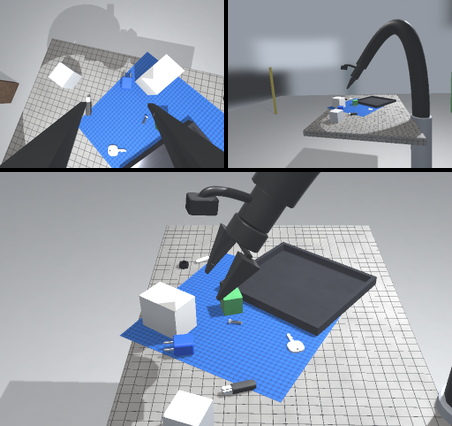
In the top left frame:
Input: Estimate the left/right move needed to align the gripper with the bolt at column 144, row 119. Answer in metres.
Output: right 0.087 metres
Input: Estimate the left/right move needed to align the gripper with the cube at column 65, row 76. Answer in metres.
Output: left 0.135 metres
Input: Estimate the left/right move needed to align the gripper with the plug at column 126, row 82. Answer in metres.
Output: right 0.036 metres
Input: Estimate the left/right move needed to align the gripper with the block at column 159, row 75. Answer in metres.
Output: right 0.102 metres
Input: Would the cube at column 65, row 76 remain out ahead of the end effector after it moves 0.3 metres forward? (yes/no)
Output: no
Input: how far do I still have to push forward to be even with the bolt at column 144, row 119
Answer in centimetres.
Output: about 7.2 centimetres
